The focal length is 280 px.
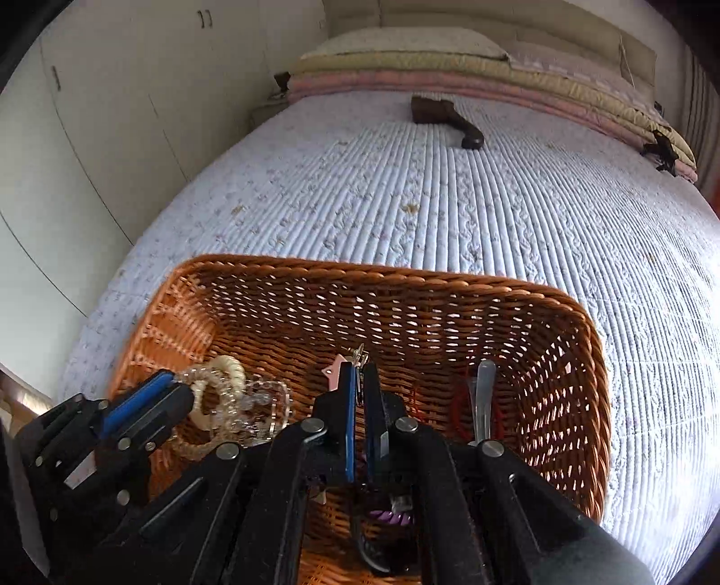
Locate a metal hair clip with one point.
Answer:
[359, 360]

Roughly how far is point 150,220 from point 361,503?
4.121 ft

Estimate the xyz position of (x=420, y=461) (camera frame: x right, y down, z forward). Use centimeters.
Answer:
(1.7, 4.4, 6.5)

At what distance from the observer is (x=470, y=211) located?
0.28m

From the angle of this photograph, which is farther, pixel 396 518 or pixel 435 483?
pixel 396 518

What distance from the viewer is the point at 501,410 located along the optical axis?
0.15 meters

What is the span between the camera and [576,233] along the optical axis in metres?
0.24

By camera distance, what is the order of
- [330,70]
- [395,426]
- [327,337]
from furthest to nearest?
[330,70] → [327,337] → [395,426]

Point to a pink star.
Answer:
(333, 367)

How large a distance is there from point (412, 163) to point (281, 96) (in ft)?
4.72

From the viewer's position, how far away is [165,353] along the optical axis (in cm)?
16.3

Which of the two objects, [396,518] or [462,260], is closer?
[396,518]

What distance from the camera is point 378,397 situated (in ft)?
0.32

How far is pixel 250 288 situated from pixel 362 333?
80mm

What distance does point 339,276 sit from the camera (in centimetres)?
15.4

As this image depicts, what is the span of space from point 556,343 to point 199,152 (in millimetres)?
1473

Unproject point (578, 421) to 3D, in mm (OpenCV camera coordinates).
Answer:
(110, 61, 95)

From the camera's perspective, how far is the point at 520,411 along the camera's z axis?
0.467ft

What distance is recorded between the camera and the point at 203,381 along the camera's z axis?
6.32 inches
